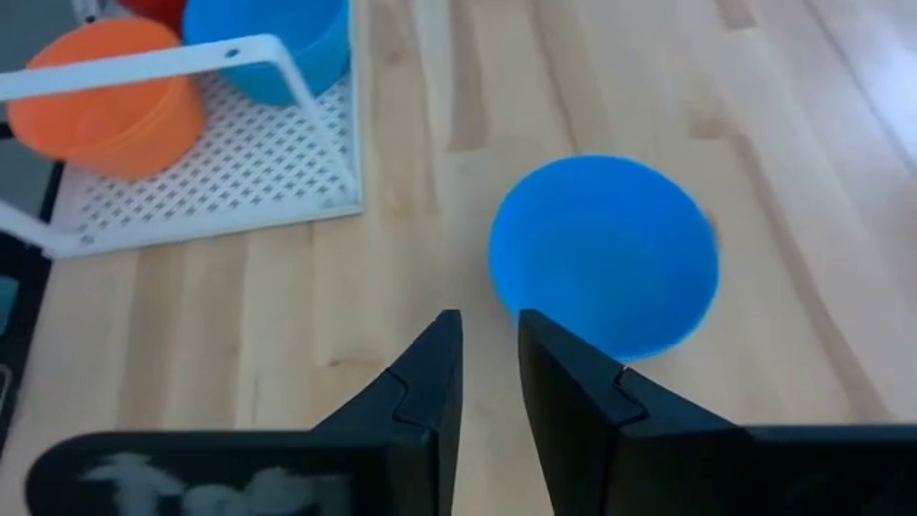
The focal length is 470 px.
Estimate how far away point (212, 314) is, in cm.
29.9
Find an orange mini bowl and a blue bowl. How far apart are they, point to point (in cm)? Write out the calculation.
Orange mini bowl: pixel (132, 148), depth ~ 30.7 cm
Blue bowl: pixel (603, 241), depth ~ 29.7 cm
Gap in the image plane ~ 31.5 cm
Depth gap = 30.7 - 29.7 = 1.0 cm
Distance = sqrt(gap in the image plane**2 + depth gap**2) = sqrt(31.5**2 + 1.0**2) = 31.5 cm
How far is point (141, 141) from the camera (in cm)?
30.8
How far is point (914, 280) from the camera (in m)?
0.275
